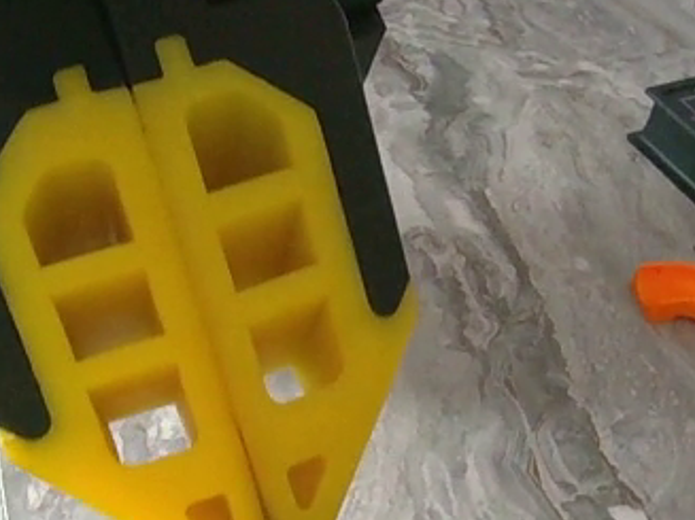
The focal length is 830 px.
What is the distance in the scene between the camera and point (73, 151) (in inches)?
3.54

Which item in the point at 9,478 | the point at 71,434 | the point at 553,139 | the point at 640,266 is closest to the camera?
the point at 71,434

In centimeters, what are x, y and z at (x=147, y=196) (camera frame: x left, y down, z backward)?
(2.2, -0.7, -9.2)

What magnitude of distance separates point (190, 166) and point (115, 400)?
2.8cm

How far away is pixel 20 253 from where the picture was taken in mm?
88

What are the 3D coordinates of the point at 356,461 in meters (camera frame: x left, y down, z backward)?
(-0.001, 0.025, -0.100)

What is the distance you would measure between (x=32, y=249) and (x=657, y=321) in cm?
47.3

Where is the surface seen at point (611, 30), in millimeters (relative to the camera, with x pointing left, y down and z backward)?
(-225, -196, -741)

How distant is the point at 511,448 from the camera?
434 millimetres

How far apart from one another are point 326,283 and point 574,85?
24.47 inches

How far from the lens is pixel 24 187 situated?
0.088 metres

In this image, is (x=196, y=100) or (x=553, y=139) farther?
(x=553, y=139)

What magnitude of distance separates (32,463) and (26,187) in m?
0.030

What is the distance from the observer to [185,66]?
0.094 metres

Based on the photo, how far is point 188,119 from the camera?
94mm

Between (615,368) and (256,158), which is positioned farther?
(615,368)

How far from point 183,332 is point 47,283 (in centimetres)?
1.6

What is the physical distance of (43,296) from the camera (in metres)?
0.088

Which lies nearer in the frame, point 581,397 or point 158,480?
point 158,480

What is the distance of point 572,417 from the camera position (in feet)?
1.482

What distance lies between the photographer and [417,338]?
482 mm

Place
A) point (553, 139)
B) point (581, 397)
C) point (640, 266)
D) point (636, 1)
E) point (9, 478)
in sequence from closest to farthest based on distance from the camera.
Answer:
point (9, 478) < point (581, 397) < point (640, 266) < point (553, 139) < point (636, 1)

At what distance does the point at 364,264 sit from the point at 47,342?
0.123ft
